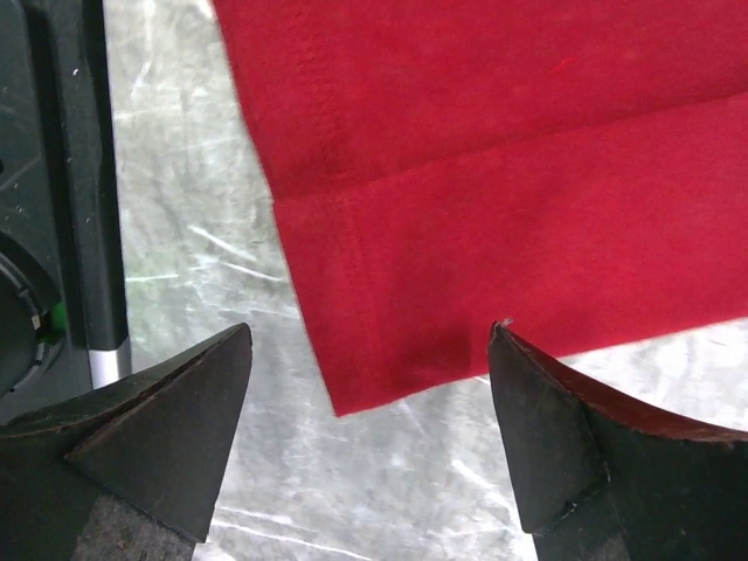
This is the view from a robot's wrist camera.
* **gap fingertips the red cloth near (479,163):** 65 millimeters.
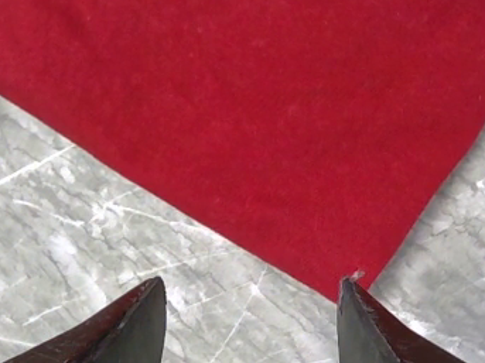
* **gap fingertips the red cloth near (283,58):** 123 millimeters.
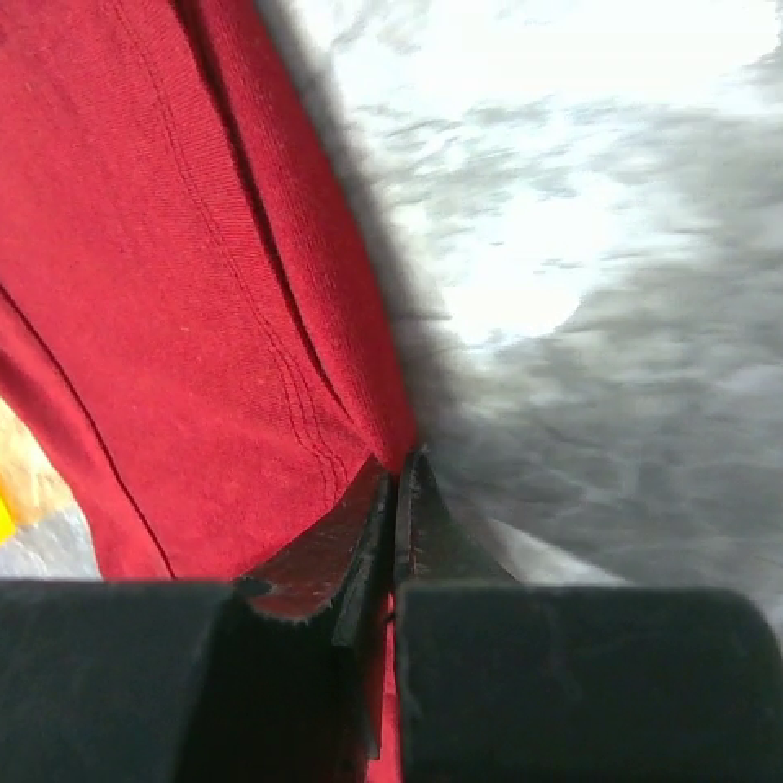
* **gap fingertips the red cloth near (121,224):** 100 millimeters.
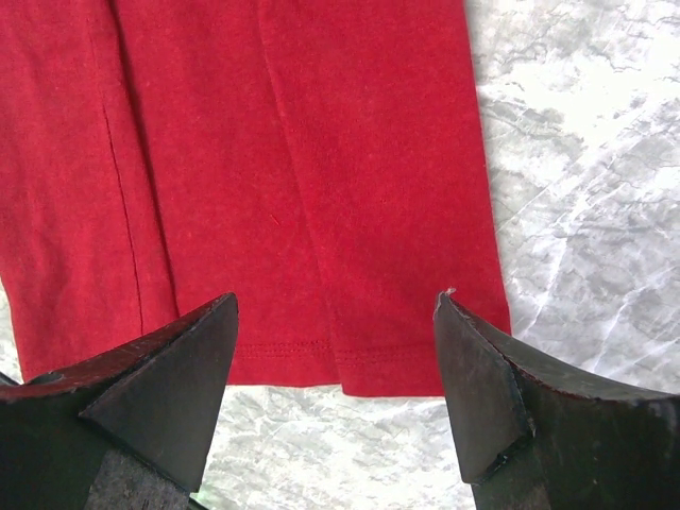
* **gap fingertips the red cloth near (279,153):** 88 millimeters.
